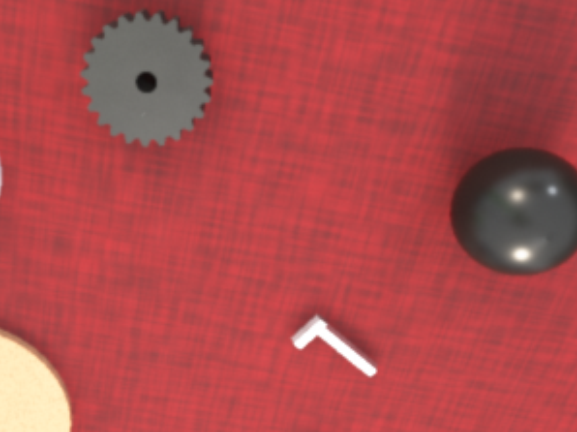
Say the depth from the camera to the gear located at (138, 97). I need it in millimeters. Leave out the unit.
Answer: 199
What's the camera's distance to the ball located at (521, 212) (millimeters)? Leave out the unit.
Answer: 202
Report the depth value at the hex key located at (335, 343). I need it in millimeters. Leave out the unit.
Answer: 254
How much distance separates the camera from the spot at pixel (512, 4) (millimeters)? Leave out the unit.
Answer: 219
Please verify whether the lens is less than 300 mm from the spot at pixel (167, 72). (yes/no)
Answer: Yes
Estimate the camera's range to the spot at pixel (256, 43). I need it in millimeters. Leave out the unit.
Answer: 213
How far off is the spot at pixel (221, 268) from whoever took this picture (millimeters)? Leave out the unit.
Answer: 243
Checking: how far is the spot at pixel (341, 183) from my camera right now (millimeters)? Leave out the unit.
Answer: 235
